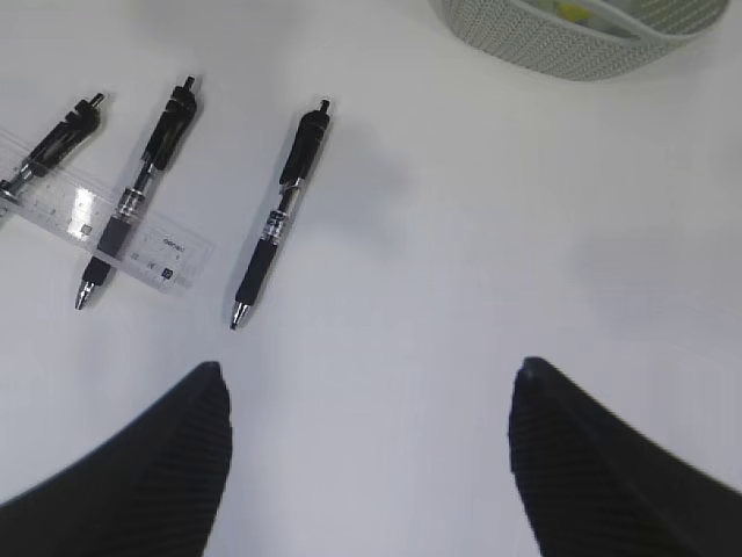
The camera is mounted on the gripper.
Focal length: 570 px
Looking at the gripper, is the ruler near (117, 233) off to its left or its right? left
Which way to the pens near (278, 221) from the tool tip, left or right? left
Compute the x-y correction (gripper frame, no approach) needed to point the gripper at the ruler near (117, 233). left: 13.7 cm, down: 4.8 cm
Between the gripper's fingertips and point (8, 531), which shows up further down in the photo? point (8, 531)
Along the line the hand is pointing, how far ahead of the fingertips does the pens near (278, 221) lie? 21.2 cm
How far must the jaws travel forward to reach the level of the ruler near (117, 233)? 20.2 cm
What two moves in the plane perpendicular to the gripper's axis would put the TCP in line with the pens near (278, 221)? left: 4.8 cm, down: 4.5 cm
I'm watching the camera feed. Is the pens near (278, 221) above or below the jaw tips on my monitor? above
